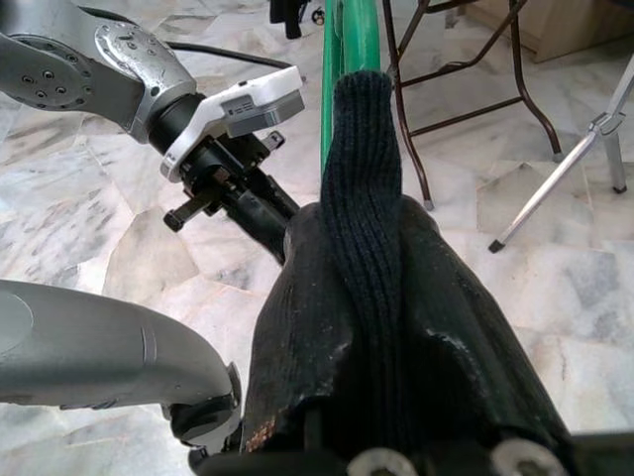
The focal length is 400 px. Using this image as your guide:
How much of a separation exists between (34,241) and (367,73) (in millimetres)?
1325

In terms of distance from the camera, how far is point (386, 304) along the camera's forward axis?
2.38 inches

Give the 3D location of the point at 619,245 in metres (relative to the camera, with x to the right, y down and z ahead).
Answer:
(0.737, 0.030, 0.973)

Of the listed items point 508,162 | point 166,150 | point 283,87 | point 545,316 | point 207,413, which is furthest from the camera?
point 508,162

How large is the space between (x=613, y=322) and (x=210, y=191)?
984 mm

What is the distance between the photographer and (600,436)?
2.52 inches

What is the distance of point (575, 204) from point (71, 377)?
3.845 ft

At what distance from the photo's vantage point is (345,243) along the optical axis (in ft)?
0.208

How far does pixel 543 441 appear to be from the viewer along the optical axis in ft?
0.208

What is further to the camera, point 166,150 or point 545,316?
point 545,316

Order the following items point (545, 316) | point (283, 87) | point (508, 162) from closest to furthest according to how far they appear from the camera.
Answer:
point (283, 87), point (545, 316), point (508, 162)

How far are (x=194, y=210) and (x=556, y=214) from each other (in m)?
1.066

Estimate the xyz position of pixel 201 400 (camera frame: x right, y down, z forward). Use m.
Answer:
(-0.122, 0.174, 0.413)

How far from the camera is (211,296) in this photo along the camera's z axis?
38.54 inches

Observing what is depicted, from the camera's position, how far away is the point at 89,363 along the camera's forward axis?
30.6 centimetres

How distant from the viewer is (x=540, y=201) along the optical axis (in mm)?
901

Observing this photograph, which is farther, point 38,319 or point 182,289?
point 182,289

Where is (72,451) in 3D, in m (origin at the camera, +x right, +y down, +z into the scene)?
(-0.531, 0.472, 0.857)

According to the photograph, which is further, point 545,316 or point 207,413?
point 545,316

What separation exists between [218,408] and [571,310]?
0.828 metres

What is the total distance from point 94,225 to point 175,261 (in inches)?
11.80

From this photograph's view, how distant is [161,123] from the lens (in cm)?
25.8

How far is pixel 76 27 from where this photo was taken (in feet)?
0.754
